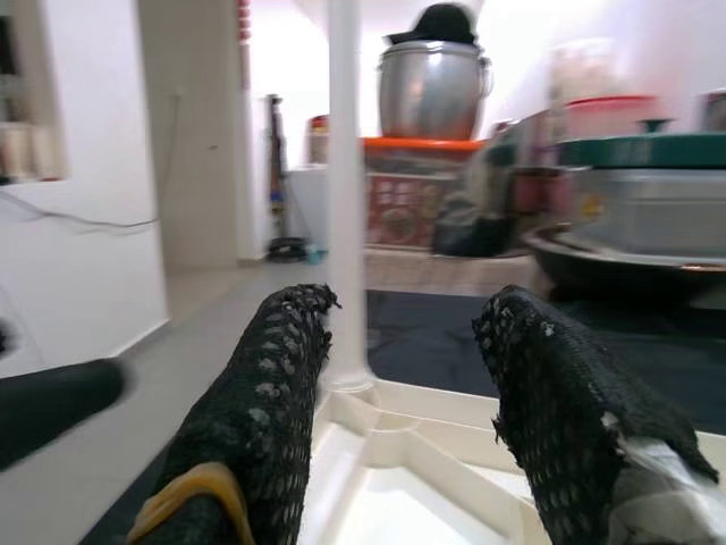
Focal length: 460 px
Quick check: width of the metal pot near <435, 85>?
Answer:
roughly 27.9 cm
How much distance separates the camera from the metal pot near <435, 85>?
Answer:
roughly 109.0 cm
